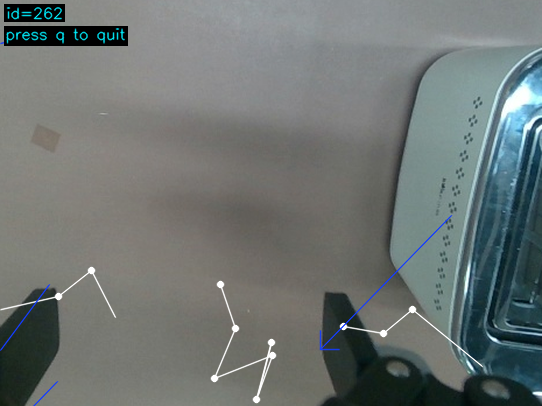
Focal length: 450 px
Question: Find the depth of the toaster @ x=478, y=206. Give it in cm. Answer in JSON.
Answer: {"value_cm": 30.6}

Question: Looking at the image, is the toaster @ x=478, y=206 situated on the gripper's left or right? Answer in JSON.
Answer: {"value": "right"}

